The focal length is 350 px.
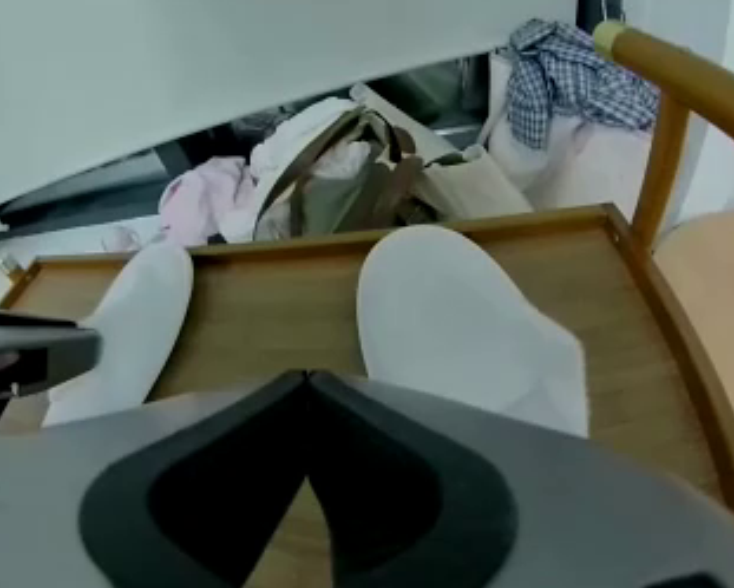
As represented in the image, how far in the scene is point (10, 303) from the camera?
1.029 feet

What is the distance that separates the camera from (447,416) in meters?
0.090

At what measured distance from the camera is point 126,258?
1.051ft

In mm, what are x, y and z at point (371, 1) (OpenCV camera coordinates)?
(22, -464, 448)

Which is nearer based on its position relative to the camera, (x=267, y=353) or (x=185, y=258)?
(x=267, y=353)

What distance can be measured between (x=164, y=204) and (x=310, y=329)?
62.1 cm

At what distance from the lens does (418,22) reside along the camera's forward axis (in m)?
0.484

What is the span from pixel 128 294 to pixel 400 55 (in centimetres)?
56.6

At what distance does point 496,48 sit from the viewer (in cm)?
53.0

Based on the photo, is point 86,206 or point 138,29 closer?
point 138,29

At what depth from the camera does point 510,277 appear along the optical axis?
0.793 feet

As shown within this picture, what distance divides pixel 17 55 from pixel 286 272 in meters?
0.783

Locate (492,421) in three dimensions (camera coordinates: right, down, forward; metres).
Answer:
(0.031, 0.032, 0.088)

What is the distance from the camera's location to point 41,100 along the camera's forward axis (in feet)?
1.623

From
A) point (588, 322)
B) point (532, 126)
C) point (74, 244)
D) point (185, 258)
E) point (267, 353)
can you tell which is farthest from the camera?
point (74, 244)

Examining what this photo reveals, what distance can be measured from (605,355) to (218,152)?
0.855m

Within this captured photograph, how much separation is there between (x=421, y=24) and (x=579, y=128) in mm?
313

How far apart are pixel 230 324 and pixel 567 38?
0.552 meters

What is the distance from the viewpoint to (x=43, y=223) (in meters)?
0.940

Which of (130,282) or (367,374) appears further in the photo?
(130,282)

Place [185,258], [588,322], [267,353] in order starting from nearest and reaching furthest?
[588,322]
[267,353]
[185,258]

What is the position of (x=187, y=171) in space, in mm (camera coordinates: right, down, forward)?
(-405, -266, 701)

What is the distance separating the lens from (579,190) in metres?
0.454
